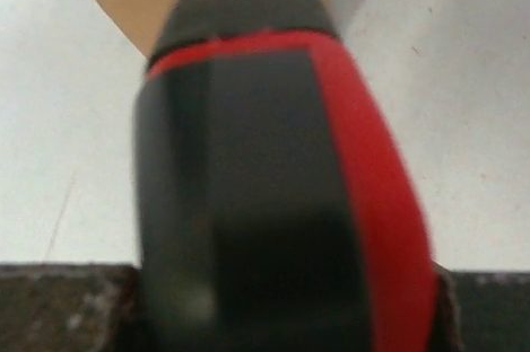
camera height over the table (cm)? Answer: 27.7 cm
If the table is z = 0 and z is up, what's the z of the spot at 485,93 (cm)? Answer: 0.0 cm
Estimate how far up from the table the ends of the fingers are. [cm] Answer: 12.9 cm
